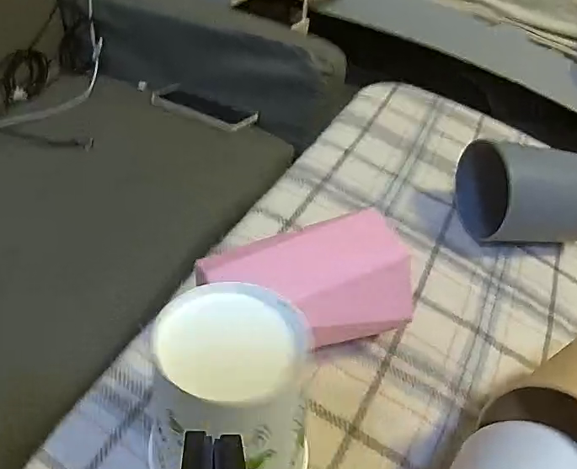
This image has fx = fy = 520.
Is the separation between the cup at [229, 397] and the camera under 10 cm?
No.
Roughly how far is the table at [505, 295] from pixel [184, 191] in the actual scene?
Approximately 44.4 cm.
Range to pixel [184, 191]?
Approximately 65.9 cm.
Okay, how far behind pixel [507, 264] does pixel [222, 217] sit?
Approximately 29.7 cm.
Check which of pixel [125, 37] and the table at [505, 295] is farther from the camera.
Pixel [125, 37].
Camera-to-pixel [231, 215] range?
Approximately 65.5 cm.
